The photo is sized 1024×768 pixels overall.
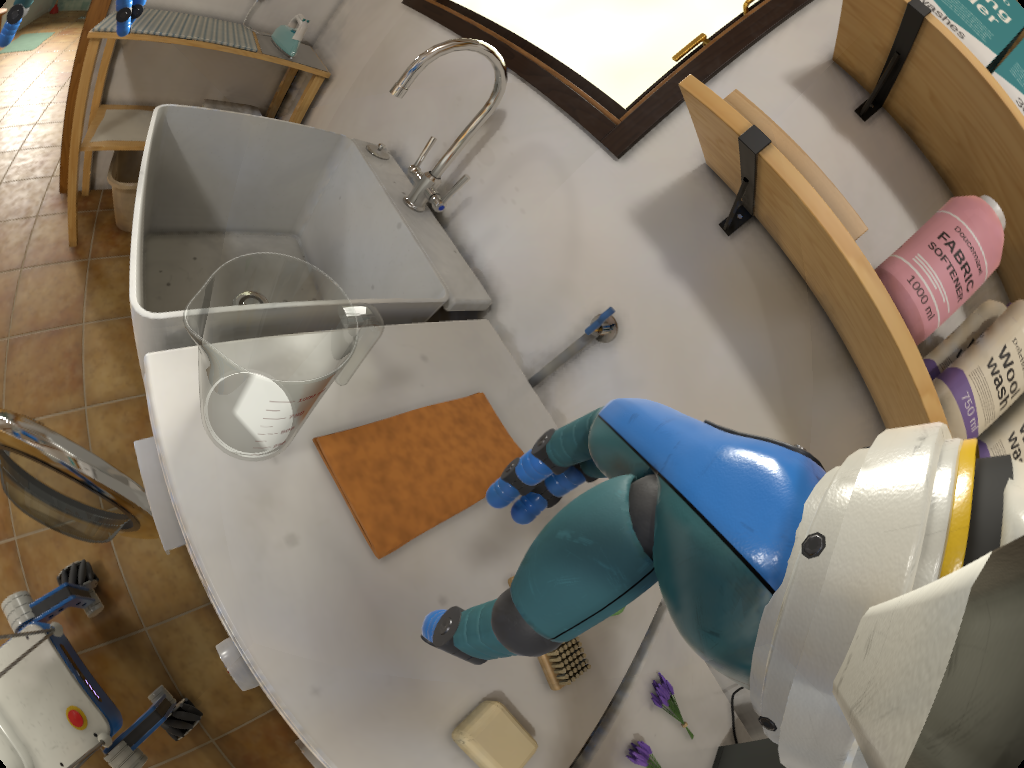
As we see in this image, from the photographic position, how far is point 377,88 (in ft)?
2.77

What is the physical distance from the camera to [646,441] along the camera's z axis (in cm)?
9.3

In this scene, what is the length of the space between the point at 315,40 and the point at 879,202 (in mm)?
1995

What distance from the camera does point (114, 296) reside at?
81.2 cm

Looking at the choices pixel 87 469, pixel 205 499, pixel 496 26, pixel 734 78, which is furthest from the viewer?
pixel 496 26

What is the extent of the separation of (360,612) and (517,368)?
0.47 m

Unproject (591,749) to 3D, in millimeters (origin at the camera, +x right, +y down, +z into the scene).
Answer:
(98, 449, 310)

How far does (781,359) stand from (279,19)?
6.621 feet

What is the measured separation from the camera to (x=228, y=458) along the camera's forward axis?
0.27 meters

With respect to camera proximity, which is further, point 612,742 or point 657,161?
point 657,161

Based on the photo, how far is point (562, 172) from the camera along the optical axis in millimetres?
610

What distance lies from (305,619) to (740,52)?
0.92 m

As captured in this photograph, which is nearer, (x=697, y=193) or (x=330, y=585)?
(x=330, y=585)

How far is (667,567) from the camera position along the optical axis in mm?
64

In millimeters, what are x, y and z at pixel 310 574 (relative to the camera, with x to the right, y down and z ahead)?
(-170, 161, 265)

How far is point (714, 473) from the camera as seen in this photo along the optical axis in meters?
0.07

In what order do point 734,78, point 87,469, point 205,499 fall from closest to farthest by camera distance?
point 205,499 < point 87,469 < point 734,78

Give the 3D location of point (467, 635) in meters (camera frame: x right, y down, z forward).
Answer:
(-0.013, 0.076, 0.098)

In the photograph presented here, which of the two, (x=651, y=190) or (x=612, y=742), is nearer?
(x=612, y=742)

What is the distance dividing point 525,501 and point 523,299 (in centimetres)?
55.4

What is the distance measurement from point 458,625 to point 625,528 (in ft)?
0.23

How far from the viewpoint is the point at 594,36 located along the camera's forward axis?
55.3cm

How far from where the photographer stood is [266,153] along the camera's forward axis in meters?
0.62
